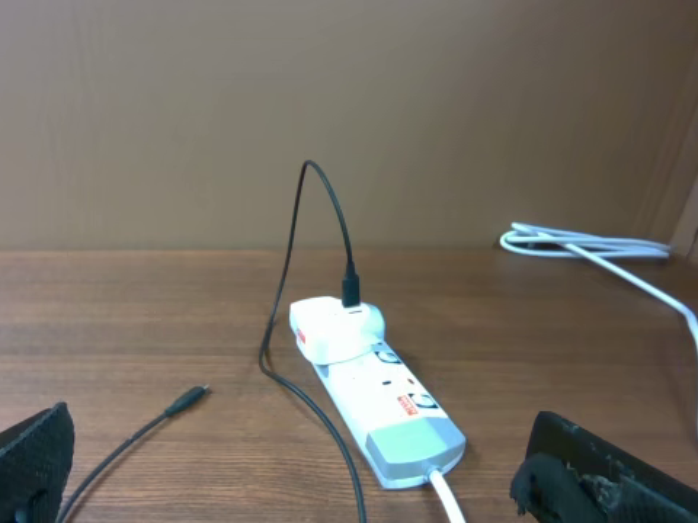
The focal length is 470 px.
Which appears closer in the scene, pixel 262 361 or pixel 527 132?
pixel 262 361

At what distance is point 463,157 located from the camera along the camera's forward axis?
621 millimetres

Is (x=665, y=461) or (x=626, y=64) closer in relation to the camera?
(x=665, y=461)

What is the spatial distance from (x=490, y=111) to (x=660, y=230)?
31.1 cm

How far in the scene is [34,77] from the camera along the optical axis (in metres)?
0.50

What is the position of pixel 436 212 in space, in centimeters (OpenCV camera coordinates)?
(11.6, -6.6, 65.0)

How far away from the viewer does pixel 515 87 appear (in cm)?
59.1

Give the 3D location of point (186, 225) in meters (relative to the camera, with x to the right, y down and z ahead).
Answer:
(-0.216, -0.047, 0.608)

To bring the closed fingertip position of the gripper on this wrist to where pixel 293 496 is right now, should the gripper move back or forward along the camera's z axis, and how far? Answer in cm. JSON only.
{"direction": "forward", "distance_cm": 19.7}

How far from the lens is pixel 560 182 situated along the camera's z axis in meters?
0.66

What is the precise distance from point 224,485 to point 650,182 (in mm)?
662

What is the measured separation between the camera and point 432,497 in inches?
11.83

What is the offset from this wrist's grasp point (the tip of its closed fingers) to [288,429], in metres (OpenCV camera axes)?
(-0.035, 0.088, 0.247)

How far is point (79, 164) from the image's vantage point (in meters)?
0.55

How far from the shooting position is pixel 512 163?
634 mm

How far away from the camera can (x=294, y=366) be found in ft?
1.33

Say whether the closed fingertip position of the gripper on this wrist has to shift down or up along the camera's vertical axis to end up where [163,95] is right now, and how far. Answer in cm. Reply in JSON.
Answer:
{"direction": "up", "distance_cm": 23.1}

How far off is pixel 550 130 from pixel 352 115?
25.3 cm

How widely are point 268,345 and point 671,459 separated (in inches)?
12.36

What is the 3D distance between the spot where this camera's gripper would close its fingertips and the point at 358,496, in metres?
0.23

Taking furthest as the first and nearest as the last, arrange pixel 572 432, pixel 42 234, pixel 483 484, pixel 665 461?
pixel 42 234
pixel 665 461
pixel 483 484
pixel 572 432

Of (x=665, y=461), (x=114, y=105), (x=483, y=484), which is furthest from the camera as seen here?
(x=114, y=105)

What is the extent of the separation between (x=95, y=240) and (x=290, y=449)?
1.425ft

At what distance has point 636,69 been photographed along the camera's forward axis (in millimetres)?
602

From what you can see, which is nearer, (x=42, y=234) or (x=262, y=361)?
(x=262, y=361)

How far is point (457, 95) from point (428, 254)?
0.20 metres

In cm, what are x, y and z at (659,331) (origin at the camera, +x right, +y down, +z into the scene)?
(30.8, 7.0, 50.2)
